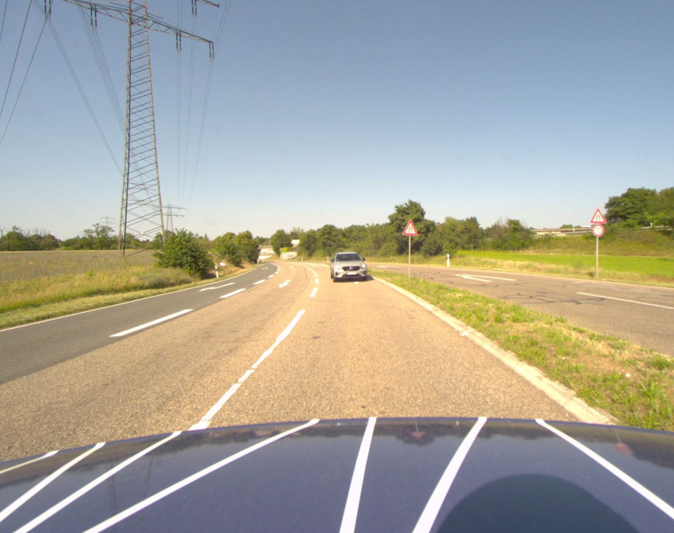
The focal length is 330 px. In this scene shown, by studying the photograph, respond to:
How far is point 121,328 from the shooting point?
873 cm

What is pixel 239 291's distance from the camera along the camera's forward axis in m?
16.5

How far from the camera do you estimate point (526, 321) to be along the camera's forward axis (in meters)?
5.91

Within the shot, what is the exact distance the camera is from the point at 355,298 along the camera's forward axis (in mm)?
11922

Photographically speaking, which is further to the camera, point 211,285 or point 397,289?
point 211,285

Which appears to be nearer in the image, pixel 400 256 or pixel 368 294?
pixel 368 294

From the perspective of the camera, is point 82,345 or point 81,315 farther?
point 81,315

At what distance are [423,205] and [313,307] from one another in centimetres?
3979

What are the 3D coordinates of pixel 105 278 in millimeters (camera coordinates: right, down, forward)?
(-12565, 604, 19648)

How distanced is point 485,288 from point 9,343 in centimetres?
1409

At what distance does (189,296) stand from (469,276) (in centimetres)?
1470

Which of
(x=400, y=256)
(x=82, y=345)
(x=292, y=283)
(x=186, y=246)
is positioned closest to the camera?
(x=82, y=345)

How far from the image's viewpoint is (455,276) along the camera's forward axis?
19.0m

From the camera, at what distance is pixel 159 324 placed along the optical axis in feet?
29.4

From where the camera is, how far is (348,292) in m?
13.9

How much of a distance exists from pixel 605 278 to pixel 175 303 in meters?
20.1

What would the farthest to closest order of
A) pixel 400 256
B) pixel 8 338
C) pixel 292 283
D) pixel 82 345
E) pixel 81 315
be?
pixel 400 256 → pixel 292 283 → pixel 81 315 → pixel 8 338 → pixel 82 345

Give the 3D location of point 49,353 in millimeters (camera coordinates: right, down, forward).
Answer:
(-5237, 1582, 6751)

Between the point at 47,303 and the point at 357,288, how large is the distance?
37.4 feet

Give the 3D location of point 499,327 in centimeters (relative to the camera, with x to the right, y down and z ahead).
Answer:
(294, 109, 559)

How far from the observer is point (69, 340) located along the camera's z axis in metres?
7.80

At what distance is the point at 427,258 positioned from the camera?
41696 millimetres

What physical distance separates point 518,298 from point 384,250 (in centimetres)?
4555
